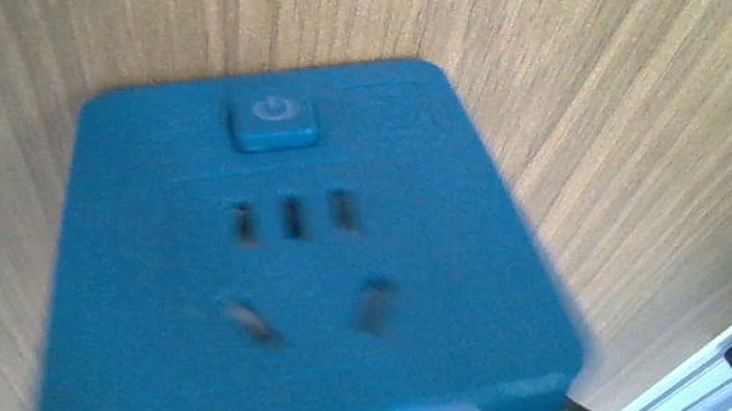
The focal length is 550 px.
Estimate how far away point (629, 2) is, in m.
0.091
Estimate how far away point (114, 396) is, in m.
0.061
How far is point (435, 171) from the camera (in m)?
0.079
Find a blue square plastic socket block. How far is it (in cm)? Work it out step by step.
Pixel: (317, 331)
Edge pixels: (49, 337), (559, 284)
Apparent span = √((559 − 49)² + (337 − 284)²) = 513 px
True span ≈ 6.3 cm
Depth = focal length × true span / apparent span = 550 × 6.3 / 513 = 6.8 cm
